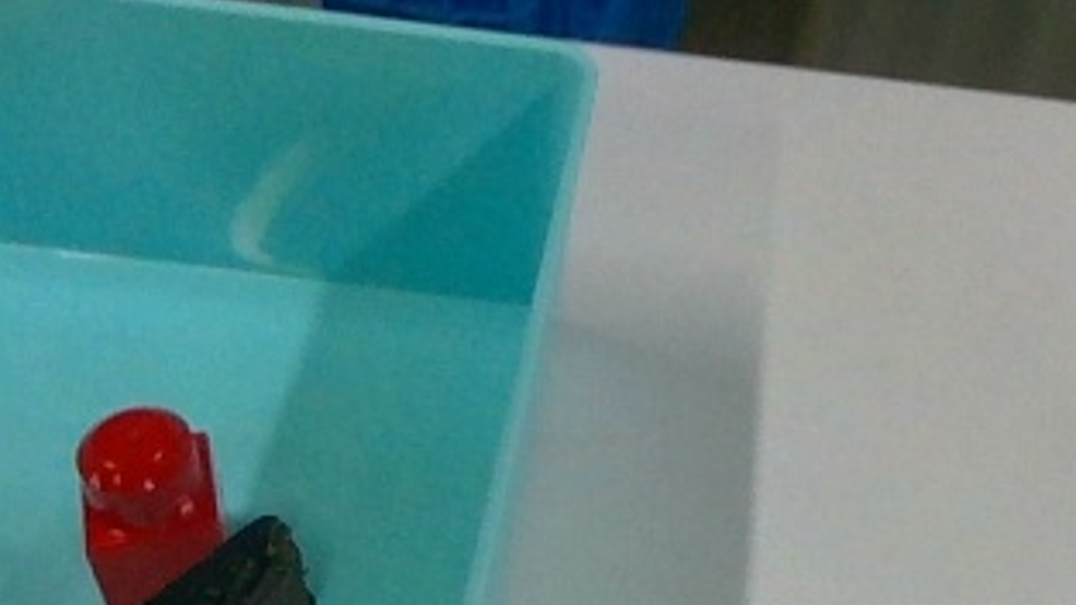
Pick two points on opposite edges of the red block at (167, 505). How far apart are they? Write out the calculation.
Physical size ≈ 3.0 cm
Endpoints: (84, 518), (216, 498)
Size in pixels = sqrt((216 - 84)^2 + (518 - 498)^2) = 134 px
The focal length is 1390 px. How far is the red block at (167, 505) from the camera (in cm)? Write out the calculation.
Distance = focal length * physical size / size in pixels = 1390 * 3.0 / 134 = 31.1 cm
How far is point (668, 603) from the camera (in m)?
0.387
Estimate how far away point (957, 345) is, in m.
0.471
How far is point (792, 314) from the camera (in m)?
0.469
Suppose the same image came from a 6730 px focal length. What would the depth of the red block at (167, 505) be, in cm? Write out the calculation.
Distance = focal length * physical size / size in pixels = 6730 * 3.0 / 134 = 150.7 cm
